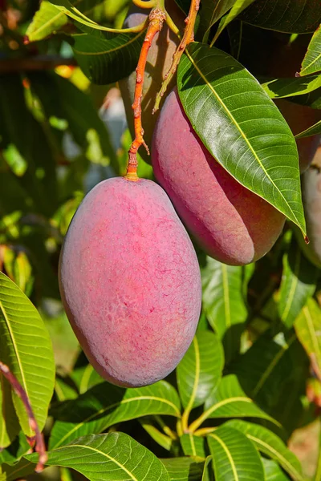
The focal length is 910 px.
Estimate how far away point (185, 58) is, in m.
0.561
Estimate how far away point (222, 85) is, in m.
0.550
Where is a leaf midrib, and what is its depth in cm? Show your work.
Location: (244, 137)
Edge pixels: (186, 49), (298, 225)
Span in pixels = √((298 - 186)² + (225 - 49)²) = 209 px
Actual span ≈ 12.5 cm
Distance from the camera = focal length · actual span / span in pixels = 910 · 12.5 / 209 = 54.4 cm
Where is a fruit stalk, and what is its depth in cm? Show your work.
Location: (139, 90)
Edge pixels: (129, 179), (156, 7)
Span in pixels = √((156 - 129)² + (179 - 7)²) = 174 px
Actual span ≈ 10.4 cm
Distance from the camera = focal length · actual span / span in pixels = 910 · 10.4 / 174 = 54.4 cm
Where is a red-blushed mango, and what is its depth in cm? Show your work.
Location: (130, 281)
Edge pixels: (119, 177), (141, 384)
Span in pixels = √((141 - 119)² + (384 - 177)²) = 208 px
Actual span ≈ 12.3 cm
Distance from the camera = focal length · actual span / span in pixels = 910 · 12.3 / 208 = 53.8 cm
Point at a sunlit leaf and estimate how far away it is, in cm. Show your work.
Location: (241, 127)
Edge pixels: (188, 46), (304, 233)
Span in pixels = √((304 - 188)² + (233 - 46)²) = 220 px
Actual span ≈ 13.1 cm
Distance from the camera = focal length · actual span / span in pixels = 910 · 13.1 / 220 = 54.2 cm
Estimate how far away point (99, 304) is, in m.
0.528
